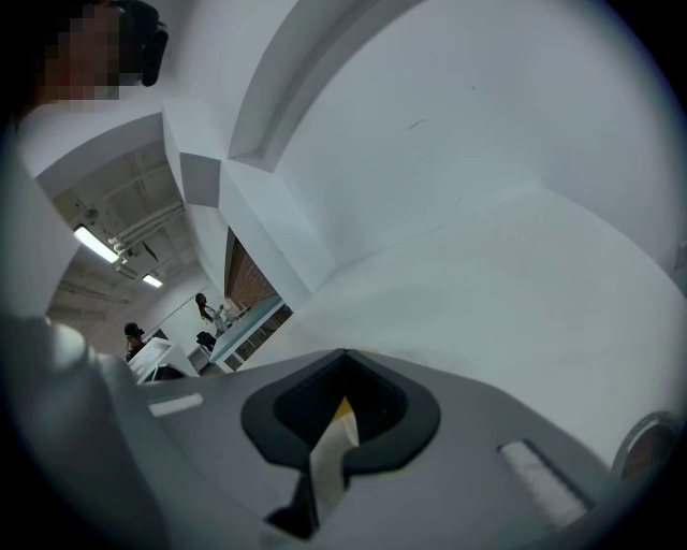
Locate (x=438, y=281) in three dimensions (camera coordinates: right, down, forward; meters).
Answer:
(0.160, 0.019, 0.258)

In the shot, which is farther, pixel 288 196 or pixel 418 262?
pixel 288 196

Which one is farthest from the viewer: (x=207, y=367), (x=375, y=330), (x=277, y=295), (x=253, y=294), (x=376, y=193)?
(x=207, y=367)

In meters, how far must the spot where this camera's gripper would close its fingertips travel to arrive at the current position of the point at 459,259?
0.280

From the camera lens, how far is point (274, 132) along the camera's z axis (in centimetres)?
52.2

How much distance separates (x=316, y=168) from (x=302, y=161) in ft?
0.242

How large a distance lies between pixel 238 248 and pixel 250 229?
110.8 cm

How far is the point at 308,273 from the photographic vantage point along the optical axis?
0.670 metres

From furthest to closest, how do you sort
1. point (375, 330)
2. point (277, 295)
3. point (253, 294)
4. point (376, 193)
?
point (253, 294), point (277, 295), point (376, 193), point (375, 330)

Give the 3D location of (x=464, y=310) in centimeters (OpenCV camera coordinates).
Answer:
(15.0, 5.1, 17.7)

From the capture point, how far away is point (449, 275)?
25.2 centimetres

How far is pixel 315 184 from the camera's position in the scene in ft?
1.909

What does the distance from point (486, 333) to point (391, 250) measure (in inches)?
16.46

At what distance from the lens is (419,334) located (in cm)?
19.3

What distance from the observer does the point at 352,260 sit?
704mm

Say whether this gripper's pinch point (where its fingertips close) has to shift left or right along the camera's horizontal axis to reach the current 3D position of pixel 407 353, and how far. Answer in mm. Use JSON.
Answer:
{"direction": "right", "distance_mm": 83}

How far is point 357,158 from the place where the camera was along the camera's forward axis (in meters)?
0.443

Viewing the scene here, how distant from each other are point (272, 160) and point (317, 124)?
0.998 ft

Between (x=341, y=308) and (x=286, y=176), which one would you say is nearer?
(x=341, y=308)

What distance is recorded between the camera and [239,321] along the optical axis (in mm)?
1563

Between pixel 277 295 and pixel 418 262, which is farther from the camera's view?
pixel 277 295

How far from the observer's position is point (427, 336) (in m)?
0.181

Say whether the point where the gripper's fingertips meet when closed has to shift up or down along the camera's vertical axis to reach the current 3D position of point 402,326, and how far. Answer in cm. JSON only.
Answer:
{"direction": "down", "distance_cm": 2.9}

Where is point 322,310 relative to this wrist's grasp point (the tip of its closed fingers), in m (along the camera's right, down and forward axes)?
(-0.059, 0.060, 0.340)

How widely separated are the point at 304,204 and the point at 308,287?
14.15 inches

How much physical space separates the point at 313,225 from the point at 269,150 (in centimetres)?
40.0

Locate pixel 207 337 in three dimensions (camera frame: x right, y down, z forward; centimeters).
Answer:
(-427.6, 207.7, 392.5)
